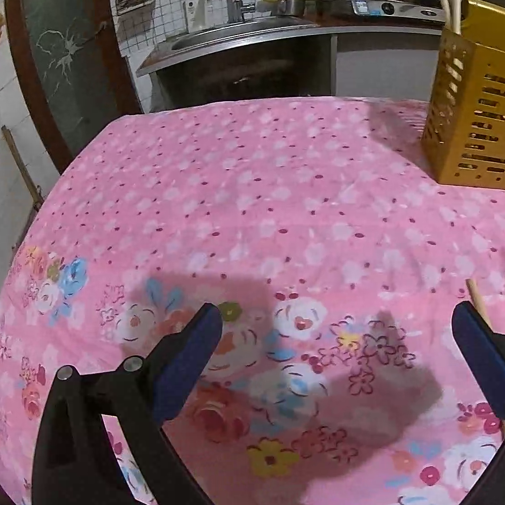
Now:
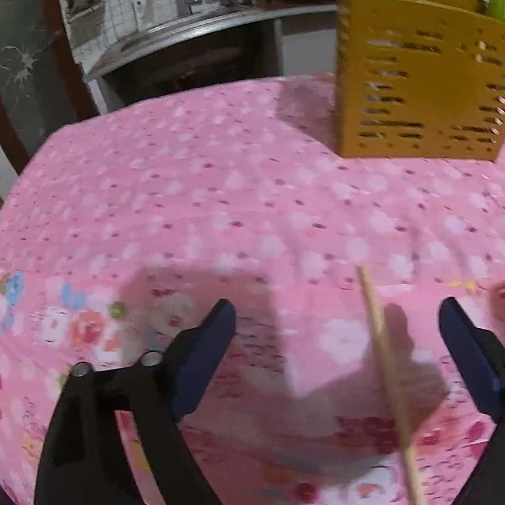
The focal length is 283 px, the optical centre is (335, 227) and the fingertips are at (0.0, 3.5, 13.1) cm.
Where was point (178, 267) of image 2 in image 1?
[301, 272]
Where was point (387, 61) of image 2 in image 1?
[490, 105]
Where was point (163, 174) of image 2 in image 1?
[266, 178]
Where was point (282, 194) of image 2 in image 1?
[396, 212]
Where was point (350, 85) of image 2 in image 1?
[458, 122]
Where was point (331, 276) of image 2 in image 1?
[447, 287]
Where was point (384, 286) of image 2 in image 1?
[487, 296]
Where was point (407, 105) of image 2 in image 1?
[498, 143]
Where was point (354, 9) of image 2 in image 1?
[474, 59]
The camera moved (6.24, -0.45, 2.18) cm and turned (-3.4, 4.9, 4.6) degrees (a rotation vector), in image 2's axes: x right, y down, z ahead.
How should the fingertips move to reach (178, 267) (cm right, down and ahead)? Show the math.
Match in image 1: (301, 272)
Lens distortion: too large to triangulate
Depth ≈ 15.4 cm
Right of the camera ≈ -9.7 cm
Down from the camera ≈ 2.5 cm
Offset = (right, down, depth) − fingertips = (-9.7, 2.5, 15.4) − (0.0, 3.5, 13.1) = (-9.7, -1.0, 2.3) cm
Between the fingers? no
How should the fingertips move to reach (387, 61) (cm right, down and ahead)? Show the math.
Match in image 1: (490, 105)
Lens distortion: too large to triangulate
Depth ≈ 15.9 cm
Right of the camera ≈ 3.4 cm
Down from the camera ≈ -10.8 cm
Offset = (right, down, depth) − fingertips = (3.4, -10.8, 15.9) − (0.0, 3.5, 13.1) = (3.4, -14.3, 2.8) cm
Between the fingers? no
